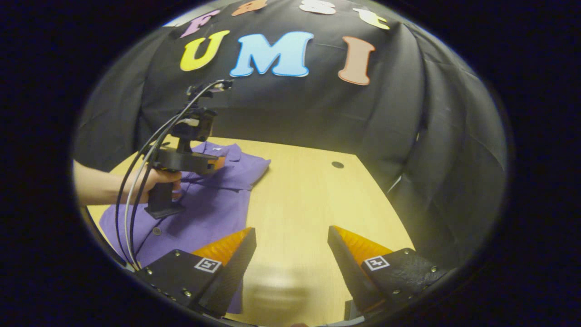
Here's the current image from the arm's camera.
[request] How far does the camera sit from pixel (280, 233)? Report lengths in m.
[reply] 0.26
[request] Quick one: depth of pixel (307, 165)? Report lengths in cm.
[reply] 53
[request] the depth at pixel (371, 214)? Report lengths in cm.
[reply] 33
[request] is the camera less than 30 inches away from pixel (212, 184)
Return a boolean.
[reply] true
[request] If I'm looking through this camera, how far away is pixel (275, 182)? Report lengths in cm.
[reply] 41
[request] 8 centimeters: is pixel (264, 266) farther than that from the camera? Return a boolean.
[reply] true
